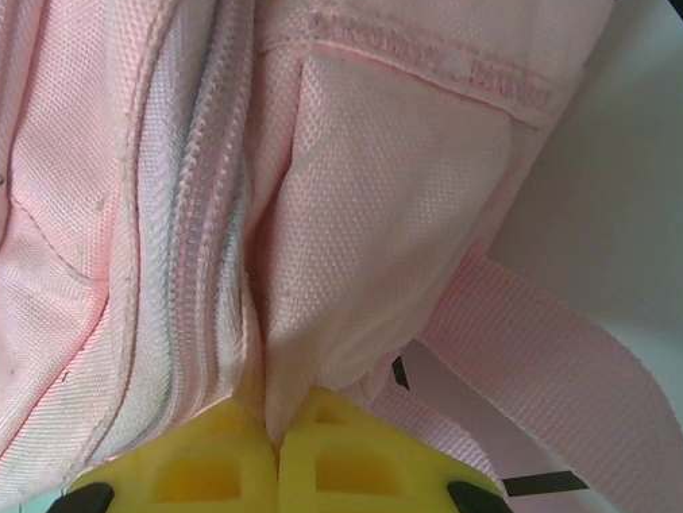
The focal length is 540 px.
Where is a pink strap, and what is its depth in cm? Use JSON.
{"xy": [545, 365], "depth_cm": 10.1}
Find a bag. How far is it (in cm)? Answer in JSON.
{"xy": [177, 155], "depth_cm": 7.3}
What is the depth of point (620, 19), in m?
0.123
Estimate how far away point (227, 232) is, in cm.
7.5
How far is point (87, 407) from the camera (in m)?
0.103
